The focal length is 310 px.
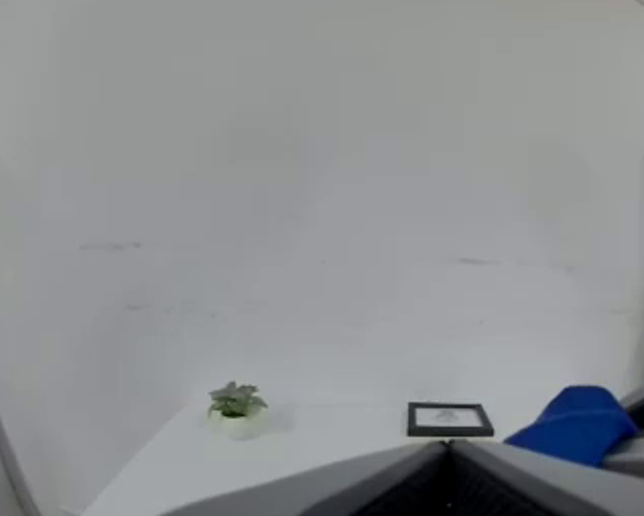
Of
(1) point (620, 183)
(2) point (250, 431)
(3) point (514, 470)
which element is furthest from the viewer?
(1) point (620, 183)

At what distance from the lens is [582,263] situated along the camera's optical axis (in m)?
0.550

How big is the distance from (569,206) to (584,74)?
0.397 metres

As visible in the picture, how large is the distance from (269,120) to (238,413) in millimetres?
529

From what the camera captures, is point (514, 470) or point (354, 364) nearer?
point (514, 470)

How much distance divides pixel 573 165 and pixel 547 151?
85 mm

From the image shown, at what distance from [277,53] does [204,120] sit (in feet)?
0.653

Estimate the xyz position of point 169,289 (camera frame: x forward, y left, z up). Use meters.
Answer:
(0.623, 0.304, -0.056)

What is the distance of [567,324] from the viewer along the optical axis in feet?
1.804

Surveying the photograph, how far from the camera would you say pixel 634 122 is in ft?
1.769

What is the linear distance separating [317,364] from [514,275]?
0.461m

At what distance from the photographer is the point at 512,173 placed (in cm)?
57.0

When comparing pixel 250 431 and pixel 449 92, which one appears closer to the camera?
pixel 250 431

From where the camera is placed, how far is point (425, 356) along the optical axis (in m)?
0.579

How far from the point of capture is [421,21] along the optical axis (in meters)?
0.595

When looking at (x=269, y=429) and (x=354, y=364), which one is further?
(x=354, y=364)

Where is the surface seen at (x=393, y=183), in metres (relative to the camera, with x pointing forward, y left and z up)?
(0.591, -0.134, 0.149)

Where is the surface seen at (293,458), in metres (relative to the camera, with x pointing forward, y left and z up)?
(0.414, 0.059, -0.291)

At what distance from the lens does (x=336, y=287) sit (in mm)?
597

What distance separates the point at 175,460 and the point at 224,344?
0.240m

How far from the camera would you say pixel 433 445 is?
0.291 ft

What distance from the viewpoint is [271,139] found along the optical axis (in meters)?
0.613

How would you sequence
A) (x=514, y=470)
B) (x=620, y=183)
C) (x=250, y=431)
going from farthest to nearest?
1. (x=620, y=183)
2. (x=250, y=431)
3. (x=514, y=470)
